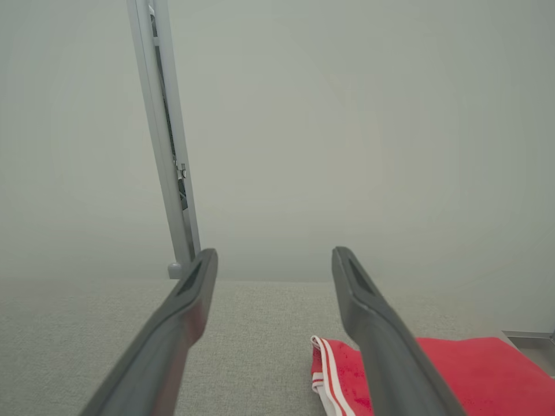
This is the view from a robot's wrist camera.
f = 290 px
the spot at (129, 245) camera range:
742 millimeters
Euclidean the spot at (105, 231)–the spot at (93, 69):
390 millimeters
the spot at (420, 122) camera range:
582 millimeters
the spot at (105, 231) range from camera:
731 millimeters
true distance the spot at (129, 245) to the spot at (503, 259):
922 millimeters
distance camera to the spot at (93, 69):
590 millimeters
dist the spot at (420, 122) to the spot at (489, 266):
389 millimeters
